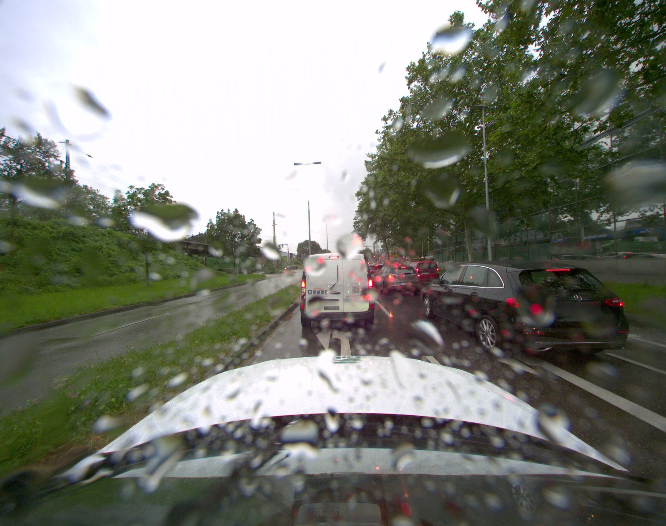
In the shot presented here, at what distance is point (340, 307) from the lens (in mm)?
5558

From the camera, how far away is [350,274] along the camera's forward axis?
5616mm

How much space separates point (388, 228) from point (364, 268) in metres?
33.6

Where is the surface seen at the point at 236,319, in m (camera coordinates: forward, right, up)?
(5.90, -2.41, -1.34)

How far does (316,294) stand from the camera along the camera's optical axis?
5.61 metres

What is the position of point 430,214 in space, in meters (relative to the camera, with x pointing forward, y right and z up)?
(22.85, 8.51, 4.23)

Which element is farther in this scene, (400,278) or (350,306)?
(400,278)

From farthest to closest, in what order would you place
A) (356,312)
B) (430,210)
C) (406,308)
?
(430,210) > (406,308) > (356,312)

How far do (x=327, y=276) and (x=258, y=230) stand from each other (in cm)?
2975

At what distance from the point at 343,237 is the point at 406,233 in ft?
81.4

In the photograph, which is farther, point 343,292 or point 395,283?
point 395,283

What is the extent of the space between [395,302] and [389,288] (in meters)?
0.76

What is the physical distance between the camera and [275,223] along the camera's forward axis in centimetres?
5304

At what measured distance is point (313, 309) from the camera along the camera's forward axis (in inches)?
220

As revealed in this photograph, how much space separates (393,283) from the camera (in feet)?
37.5

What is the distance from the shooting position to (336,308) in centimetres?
555

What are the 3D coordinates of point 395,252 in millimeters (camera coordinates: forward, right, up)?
(43475, 10132, 1530)

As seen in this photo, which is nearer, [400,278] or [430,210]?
[400,278]

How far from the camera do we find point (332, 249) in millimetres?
5657

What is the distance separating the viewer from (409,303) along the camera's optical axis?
1129 centimetres

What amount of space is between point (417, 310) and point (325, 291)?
702 centimetres

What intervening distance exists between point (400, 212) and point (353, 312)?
1487 cm

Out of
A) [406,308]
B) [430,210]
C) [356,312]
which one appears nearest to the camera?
[356,312]
